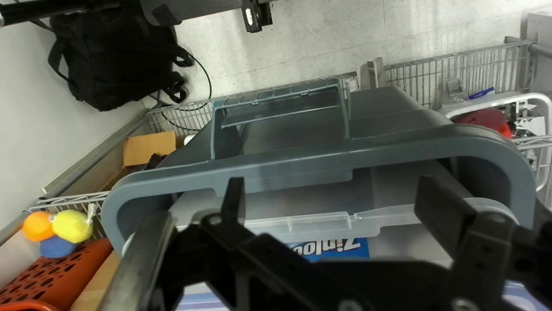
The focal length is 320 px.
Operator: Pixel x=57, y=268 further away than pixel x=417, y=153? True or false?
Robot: True
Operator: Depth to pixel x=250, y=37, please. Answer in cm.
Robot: 112.9 centimetres
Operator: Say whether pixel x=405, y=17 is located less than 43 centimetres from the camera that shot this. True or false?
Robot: False
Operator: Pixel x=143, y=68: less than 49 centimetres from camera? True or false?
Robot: False
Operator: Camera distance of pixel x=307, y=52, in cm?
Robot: 112.3 centimetres
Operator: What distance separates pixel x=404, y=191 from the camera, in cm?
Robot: 31.7 centimetres
